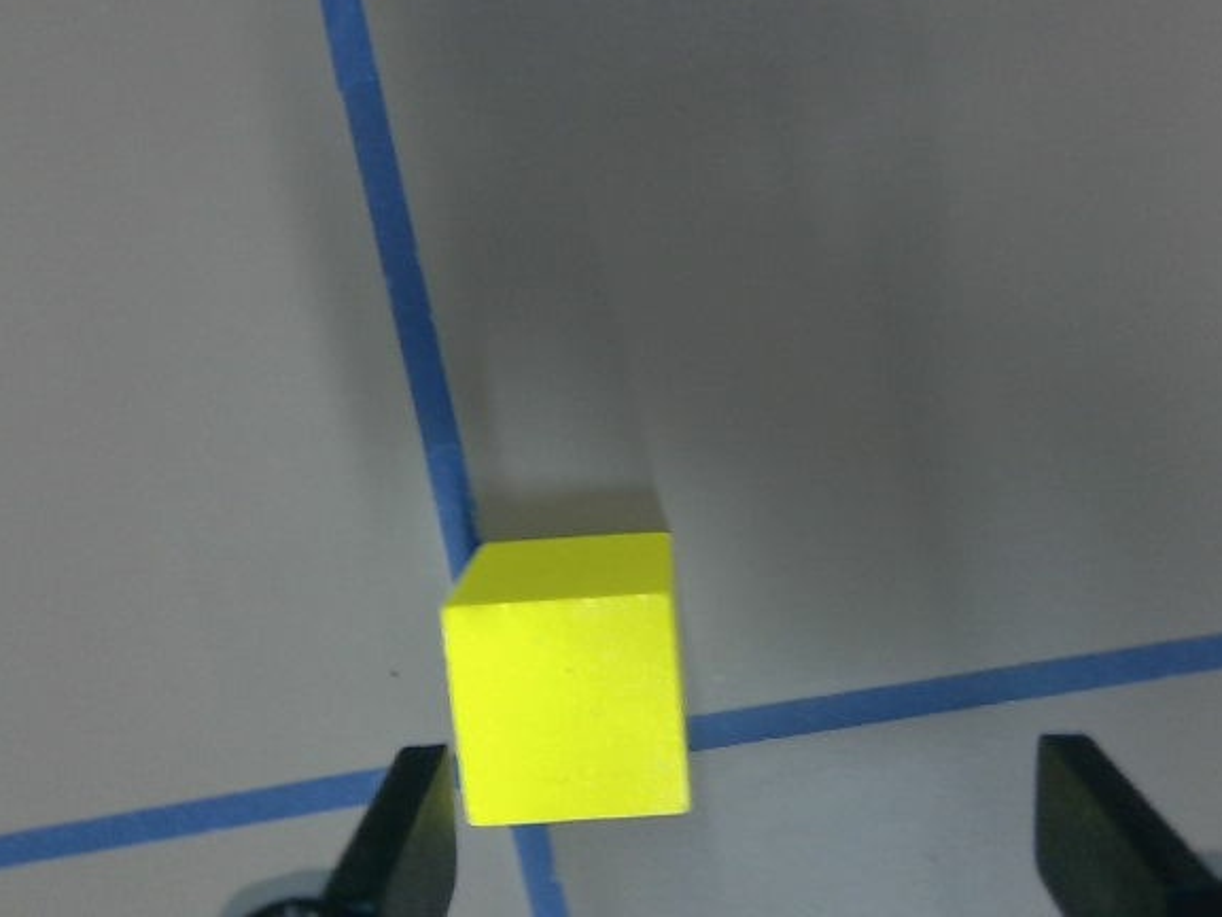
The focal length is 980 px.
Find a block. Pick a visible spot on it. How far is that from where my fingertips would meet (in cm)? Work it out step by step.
Where the fingertips would meet: at (739, 764), depth ~ 16.0 cm
Block: at (556, 625), depth ~ 21.1 cm
Ahead = object depth - fingertip depth = 21.1 - 16.0 = 5.1 cm
Right of the fingertips ~ -3.5 cm
Down from the fingertips ~ -1.2 cm
Total distance = sqrt(ahead**2 + right**2 + down**2) = sqrt(5.1**2 + (-3.5)**2 + (-1.2)**2) = 6.3 cm
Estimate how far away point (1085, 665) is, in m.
0.260
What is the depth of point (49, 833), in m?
0.273
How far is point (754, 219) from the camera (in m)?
0.245
